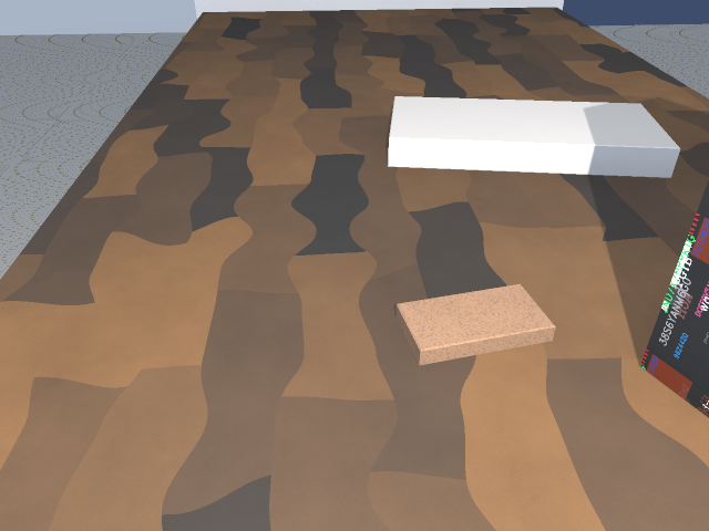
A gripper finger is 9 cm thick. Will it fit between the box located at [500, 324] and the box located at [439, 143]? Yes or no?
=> Yes
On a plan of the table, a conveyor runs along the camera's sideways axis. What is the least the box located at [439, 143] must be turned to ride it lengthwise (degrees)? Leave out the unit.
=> 6
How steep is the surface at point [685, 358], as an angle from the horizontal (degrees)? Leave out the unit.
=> 90
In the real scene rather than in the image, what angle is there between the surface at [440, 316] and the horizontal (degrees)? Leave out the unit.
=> 0
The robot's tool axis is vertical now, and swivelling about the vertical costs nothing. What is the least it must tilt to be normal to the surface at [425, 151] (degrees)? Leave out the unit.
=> 90
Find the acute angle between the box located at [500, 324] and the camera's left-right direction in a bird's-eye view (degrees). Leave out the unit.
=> 14
